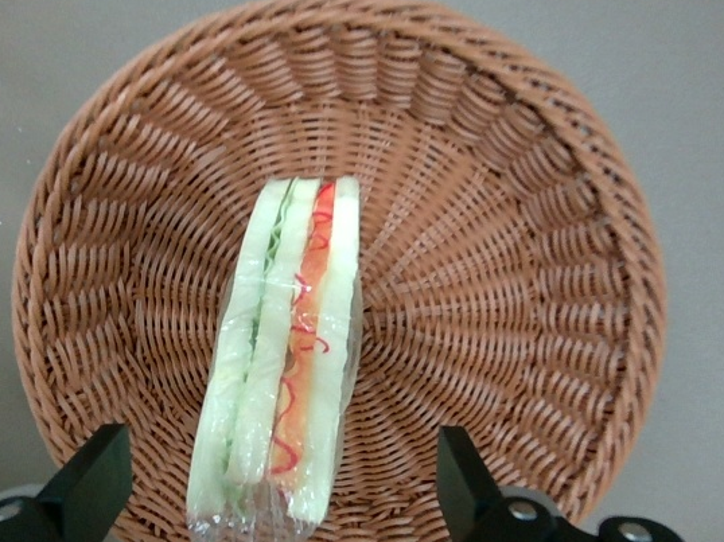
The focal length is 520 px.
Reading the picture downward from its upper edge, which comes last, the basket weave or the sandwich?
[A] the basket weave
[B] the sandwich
B
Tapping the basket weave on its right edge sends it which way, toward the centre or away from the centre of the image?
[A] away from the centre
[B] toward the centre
B
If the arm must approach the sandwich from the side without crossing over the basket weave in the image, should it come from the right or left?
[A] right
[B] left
B
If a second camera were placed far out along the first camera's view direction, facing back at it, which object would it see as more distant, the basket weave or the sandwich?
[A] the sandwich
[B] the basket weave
A
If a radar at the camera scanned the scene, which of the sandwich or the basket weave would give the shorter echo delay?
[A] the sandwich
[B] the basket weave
A
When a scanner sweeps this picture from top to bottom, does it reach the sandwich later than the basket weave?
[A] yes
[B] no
A
